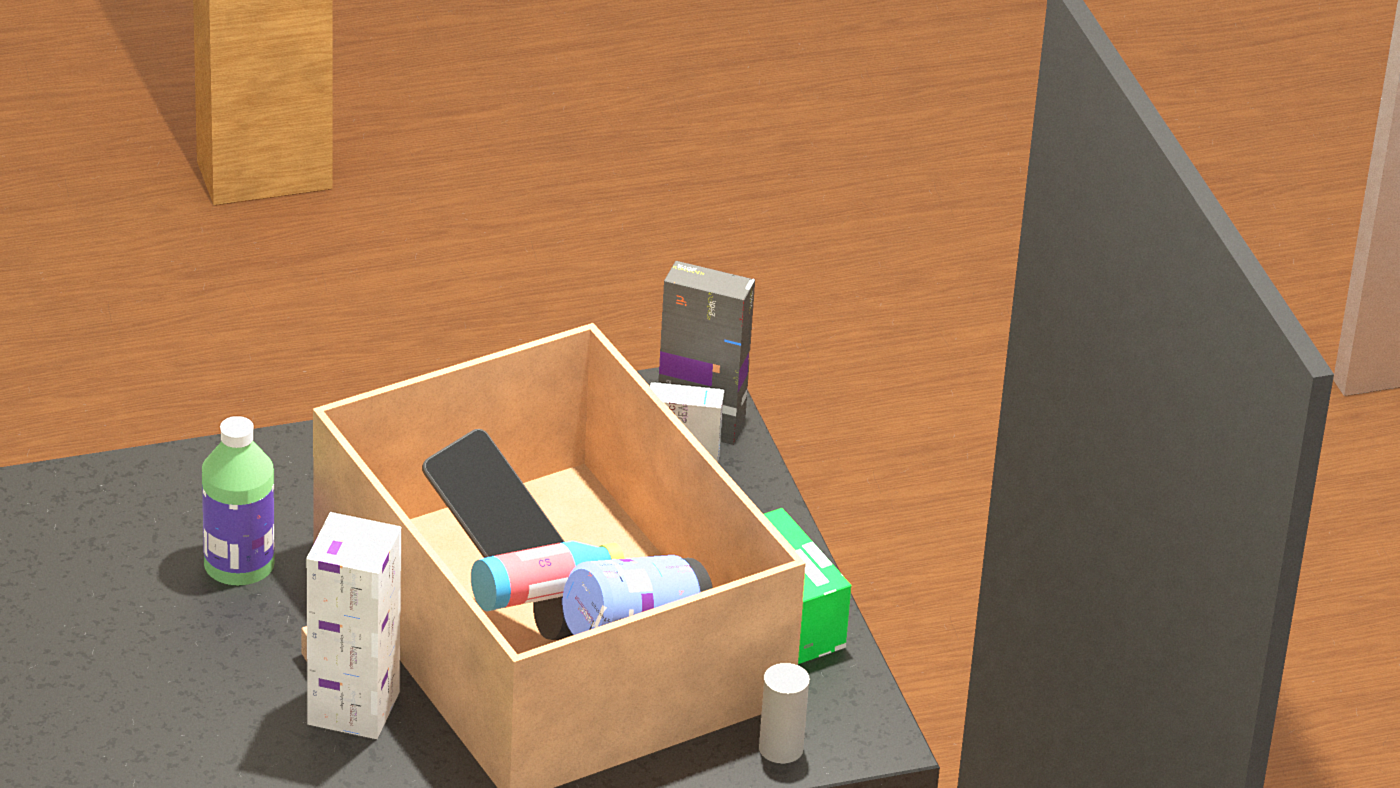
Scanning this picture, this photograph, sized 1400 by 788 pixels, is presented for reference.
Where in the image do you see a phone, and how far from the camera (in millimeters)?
(488,497), 4218 millimeters

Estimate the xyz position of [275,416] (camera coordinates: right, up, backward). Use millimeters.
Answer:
(-540, -29, -5791)

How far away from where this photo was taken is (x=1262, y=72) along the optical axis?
6.522m

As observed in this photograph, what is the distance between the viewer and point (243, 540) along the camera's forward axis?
4290 millimetres

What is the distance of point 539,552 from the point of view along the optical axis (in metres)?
4.163

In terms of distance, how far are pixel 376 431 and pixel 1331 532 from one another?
5.845ft

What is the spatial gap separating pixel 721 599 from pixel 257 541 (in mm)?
484

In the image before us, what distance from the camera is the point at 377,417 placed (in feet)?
14.129

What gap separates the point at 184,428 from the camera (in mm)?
5762

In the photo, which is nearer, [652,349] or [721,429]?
[721,429]

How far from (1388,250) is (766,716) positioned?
1903mm

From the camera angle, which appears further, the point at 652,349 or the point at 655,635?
the point at 652,349

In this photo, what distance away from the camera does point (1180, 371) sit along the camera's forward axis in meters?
4.302

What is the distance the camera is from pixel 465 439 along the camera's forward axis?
4232mm

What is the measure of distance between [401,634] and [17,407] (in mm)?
1672

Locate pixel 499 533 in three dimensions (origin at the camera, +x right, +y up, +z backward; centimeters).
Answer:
(-18.5, -12.9, -420.8)

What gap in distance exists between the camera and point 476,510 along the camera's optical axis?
420.9cm

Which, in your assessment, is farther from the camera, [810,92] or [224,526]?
[810,92]
